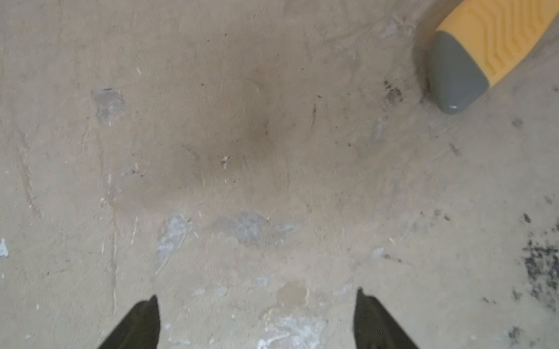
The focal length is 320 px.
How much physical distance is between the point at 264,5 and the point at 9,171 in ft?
0.50

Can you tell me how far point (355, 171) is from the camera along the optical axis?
0.16 m

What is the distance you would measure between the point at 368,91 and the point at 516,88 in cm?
6.8

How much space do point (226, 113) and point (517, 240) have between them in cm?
14.4

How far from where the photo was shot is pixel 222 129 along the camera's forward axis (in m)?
0.16

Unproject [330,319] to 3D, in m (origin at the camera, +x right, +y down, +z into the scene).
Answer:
(0.022, 0.061, 0.159)

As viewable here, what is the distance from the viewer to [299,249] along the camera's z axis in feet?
0.52

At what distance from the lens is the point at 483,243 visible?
0.524 ft

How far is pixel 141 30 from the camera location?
0.15 metres

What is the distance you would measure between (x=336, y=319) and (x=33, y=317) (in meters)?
0.15

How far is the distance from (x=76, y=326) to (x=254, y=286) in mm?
89

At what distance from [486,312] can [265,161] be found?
0.12 metres

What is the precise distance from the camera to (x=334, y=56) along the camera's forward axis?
157 mm

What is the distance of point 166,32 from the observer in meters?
0.15

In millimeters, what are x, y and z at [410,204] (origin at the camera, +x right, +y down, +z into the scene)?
(60, 12, 159)

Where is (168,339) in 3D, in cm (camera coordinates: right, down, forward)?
(-5.3, 7.2, 15.9)

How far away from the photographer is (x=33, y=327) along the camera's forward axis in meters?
0.16

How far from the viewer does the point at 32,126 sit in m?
0.15
